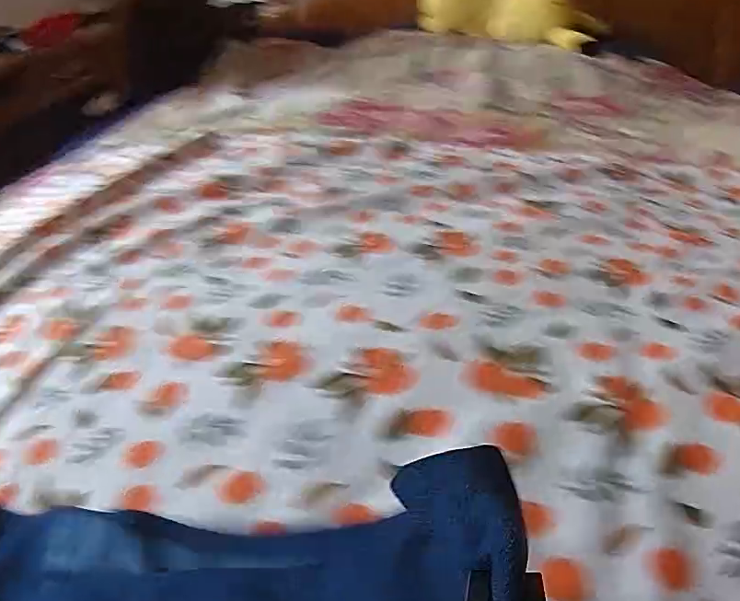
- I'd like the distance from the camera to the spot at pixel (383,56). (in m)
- It's roughly 1.215m from the lens.
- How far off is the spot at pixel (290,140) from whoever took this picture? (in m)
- The camera is 0.532m from the spot at pixel (290,140).
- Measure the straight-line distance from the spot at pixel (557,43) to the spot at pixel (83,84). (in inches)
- It comes to 53.4in.
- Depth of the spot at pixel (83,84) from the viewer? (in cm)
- The depth is 153.6cm.
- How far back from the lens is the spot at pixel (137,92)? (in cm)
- The camera is 120.9cm from the spot at pixel (137,92).
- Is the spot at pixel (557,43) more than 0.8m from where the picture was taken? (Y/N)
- Y
